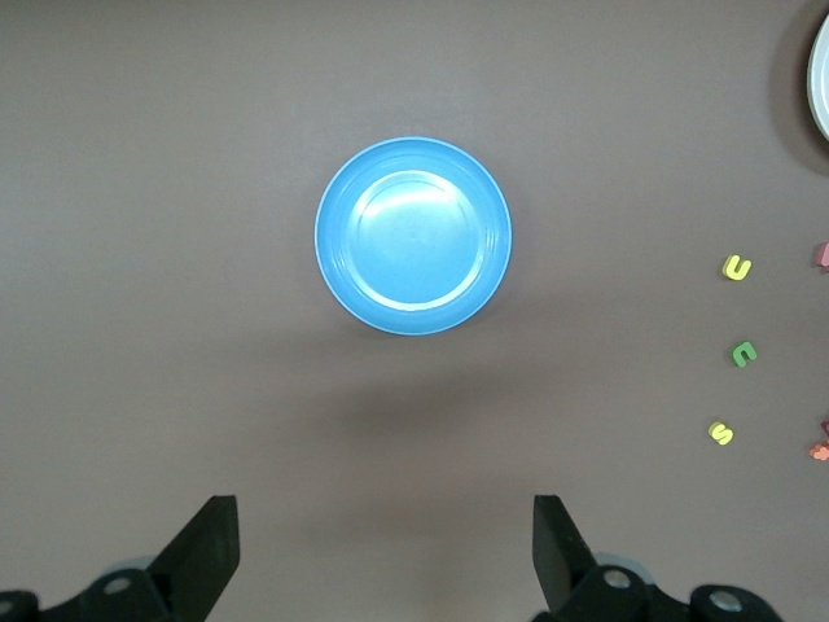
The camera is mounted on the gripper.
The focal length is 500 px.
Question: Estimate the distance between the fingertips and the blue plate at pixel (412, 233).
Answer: 15.2 in

